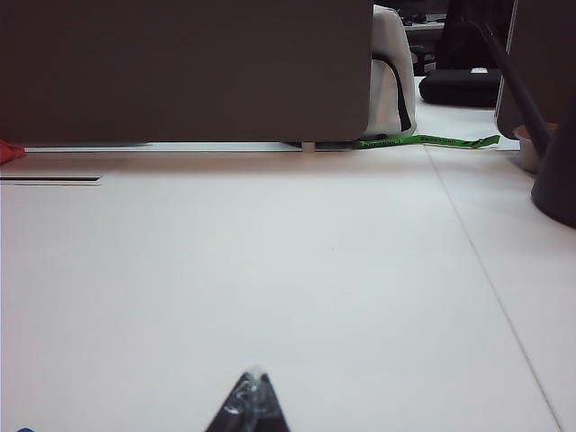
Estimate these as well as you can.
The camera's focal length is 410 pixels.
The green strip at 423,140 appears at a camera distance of 29in.
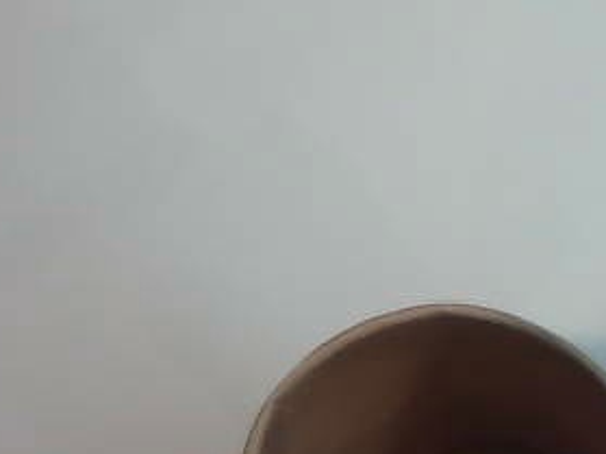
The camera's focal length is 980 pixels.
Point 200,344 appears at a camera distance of 12in.
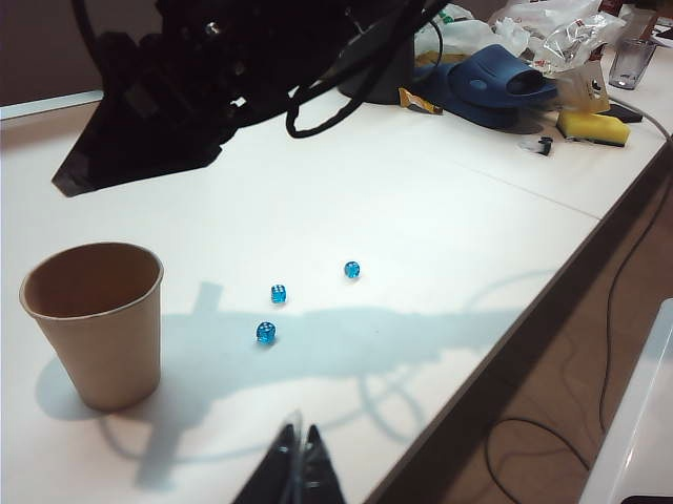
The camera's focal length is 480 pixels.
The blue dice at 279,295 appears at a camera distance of 16in.
